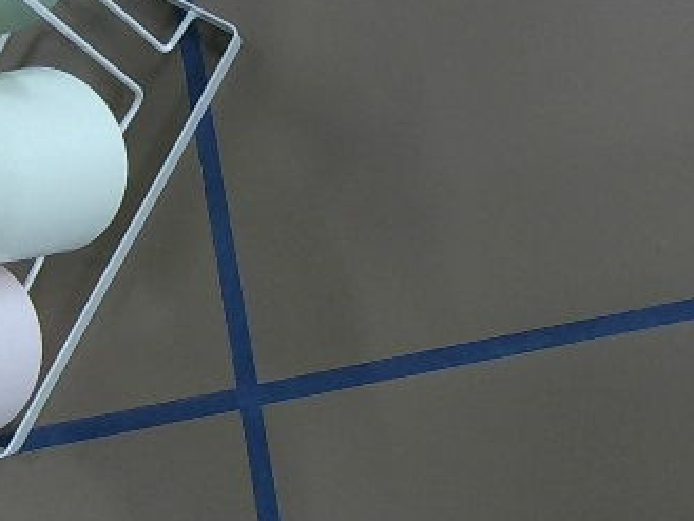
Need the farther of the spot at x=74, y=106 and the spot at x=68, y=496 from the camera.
the spot at x=68, y=496
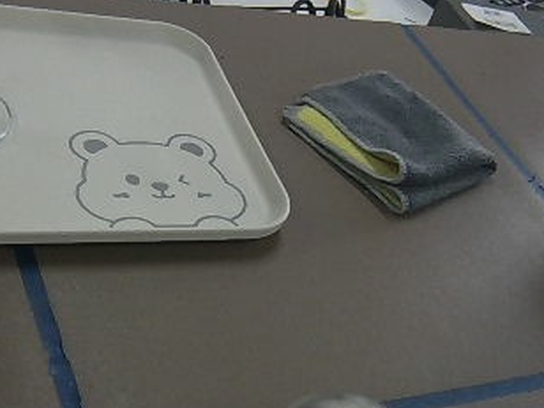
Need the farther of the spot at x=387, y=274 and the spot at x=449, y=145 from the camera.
the spot at x=449, y=145
